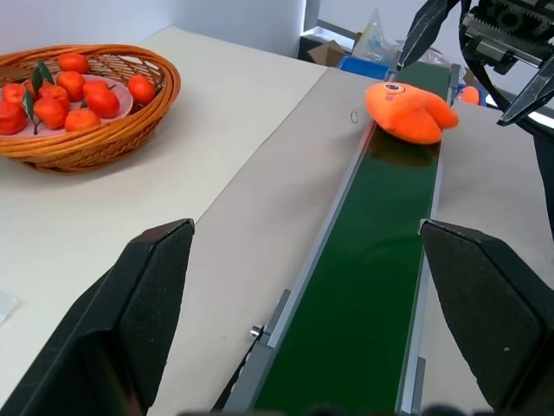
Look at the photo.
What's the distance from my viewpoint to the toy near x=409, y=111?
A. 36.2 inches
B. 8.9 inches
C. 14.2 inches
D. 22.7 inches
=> C
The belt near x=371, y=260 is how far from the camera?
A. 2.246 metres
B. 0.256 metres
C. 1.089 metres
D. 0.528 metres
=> B
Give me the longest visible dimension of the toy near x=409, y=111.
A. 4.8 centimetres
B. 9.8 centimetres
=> B
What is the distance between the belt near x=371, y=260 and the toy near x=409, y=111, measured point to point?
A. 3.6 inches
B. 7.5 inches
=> B
